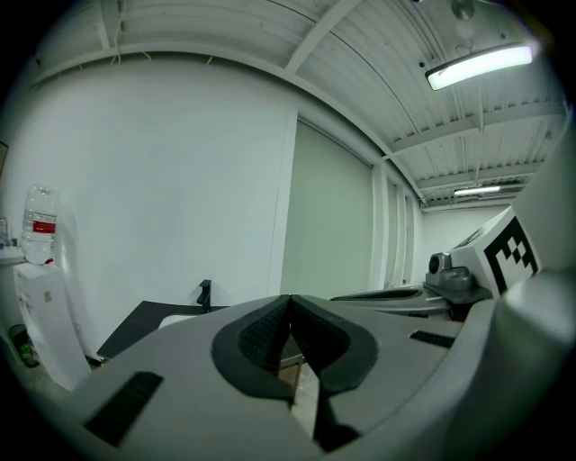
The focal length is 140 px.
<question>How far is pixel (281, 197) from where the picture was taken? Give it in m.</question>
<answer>Around 0.972 metres.</answer>
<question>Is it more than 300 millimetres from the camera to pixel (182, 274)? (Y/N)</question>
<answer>Y</answer>
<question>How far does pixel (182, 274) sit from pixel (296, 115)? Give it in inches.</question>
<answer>Looks like 62.6 inches.</answer>
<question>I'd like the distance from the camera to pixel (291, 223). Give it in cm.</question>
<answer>The depth is 119.9 centimetres.</answer>
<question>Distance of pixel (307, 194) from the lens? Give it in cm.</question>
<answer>Close to 131.1 centimetres.</answer>
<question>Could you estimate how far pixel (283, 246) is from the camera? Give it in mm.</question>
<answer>Estimated at 968 millimetres.</answer>
